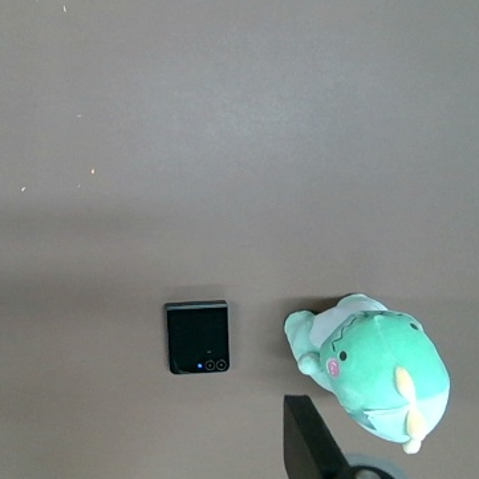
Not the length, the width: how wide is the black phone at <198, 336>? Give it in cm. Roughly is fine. 7 centimeters
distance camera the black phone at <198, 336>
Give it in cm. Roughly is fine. 59 centimeters
